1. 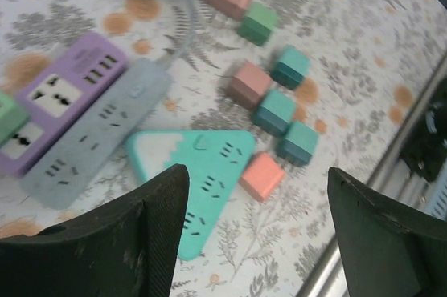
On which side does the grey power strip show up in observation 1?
left
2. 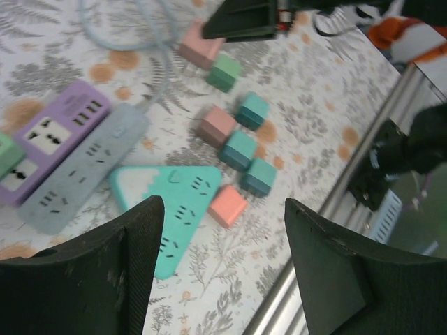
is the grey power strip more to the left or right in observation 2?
left
